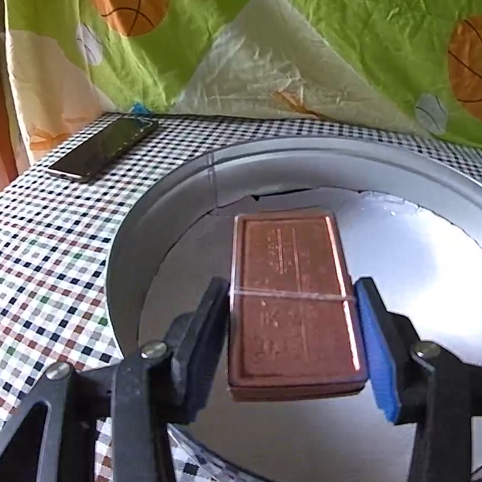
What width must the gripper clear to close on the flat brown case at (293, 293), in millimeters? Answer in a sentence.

From the image, the width of the flat brown case at (293, 293) is estimated at 41 millimeters.

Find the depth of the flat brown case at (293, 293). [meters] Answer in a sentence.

The camera sees the flat brown case at (293, 293) at a depth of 0.109 meters.

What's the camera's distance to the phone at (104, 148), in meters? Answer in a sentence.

The estimated depth of the phone at (104, 148) from the camera is 0.359 meters.

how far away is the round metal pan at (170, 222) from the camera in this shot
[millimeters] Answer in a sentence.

The round metal pan at (170, 222) has a depth from the camera of 227 millimeters.

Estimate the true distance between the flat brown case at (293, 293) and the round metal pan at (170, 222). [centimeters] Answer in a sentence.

The flat brown case at (293, 293) and the round metal pan at (170, 222) are 14.7 centimeters apart.

